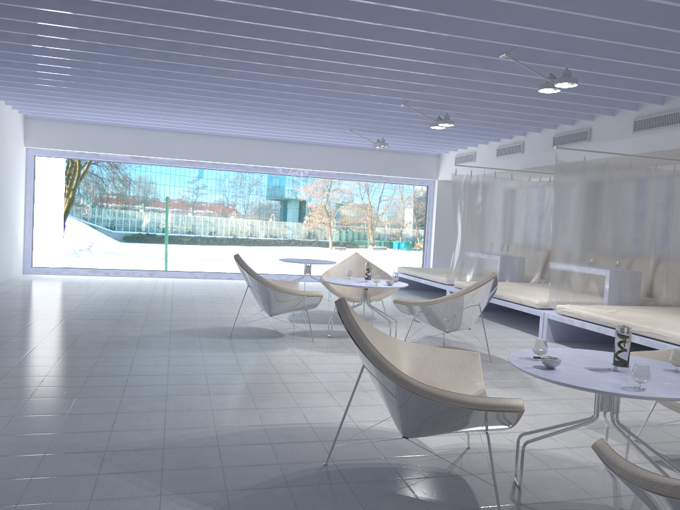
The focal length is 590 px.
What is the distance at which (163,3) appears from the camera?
3956 mm

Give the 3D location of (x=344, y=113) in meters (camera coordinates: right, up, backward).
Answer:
(0.06, 1.81, -7.57)

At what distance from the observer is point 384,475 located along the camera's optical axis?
257 cm

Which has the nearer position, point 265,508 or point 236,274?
point 265,508

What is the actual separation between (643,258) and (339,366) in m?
3.83

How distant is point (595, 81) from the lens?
529cm

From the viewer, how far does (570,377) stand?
2.31m

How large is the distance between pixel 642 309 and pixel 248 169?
6.68 m

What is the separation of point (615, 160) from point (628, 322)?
2.67m

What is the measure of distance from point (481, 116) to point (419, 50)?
2.72 metres

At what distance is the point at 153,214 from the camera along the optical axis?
11.4m

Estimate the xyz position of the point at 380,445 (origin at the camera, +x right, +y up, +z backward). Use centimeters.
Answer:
(20, -94, -292)

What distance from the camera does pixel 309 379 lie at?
13.3 feet

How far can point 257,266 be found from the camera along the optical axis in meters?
12.0

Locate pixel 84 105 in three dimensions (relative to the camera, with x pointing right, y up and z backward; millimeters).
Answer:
(-3481, 2033, -8029)

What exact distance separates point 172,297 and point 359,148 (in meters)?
4.58

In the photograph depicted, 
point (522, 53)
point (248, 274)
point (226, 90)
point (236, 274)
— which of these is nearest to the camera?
point (522, 53)

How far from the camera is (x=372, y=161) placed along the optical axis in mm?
10661

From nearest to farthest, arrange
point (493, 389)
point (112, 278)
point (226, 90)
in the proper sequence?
point (493, 389) < point (226, 90) < point (112, 278)

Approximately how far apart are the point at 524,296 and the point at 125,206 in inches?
312

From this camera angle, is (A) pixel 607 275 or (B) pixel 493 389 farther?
(A) pixel 607 275

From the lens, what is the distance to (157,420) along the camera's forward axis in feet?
10.1

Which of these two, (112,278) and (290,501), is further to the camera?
(112,278)
